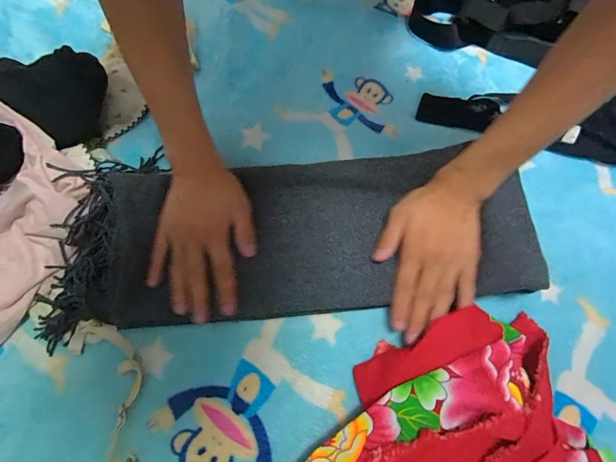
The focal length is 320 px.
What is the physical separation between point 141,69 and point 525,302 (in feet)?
1.491

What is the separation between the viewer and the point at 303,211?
0.352 meters

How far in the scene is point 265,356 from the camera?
329mm

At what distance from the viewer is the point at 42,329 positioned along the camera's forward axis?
335 millimetres

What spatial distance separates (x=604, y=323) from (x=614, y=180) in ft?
0.599

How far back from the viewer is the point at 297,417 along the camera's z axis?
315 mm

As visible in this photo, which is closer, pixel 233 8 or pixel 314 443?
pixel 314 443

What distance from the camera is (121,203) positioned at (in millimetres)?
347

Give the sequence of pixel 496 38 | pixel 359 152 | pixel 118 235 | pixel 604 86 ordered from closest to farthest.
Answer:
pixel 604 86, pixel 118 235, pixel 359 152, pixel 496 38

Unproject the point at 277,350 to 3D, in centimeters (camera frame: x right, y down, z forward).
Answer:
(-3.2, 12.5, 33.0)

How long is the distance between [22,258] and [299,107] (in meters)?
0.366

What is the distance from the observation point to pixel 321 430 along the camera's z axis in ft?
1.021

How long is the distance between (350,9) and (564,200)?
1.355ft

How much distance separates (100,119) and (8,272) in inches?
7.86

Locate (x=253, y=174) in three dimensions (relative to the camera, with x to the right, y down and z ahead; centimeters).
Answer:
(-6.4, -6.7, 37.2)

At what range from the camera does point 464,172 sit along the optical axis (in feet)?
1.026

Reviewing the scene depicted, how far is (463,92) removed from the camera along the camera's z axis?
1.429ft

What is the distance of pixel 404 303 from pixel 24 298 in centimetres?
40.2

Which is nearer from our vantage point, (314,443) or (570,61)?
(570,61)

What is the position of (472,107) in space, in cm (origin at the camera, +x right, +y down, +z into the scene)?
(21.7, -16.2, 41.7)

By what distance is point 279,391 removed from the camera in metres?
0.319

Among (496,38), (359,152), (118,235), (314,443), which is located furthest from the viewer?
(496,38)

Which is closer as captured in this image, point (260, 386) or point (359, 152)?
point (260, 386)
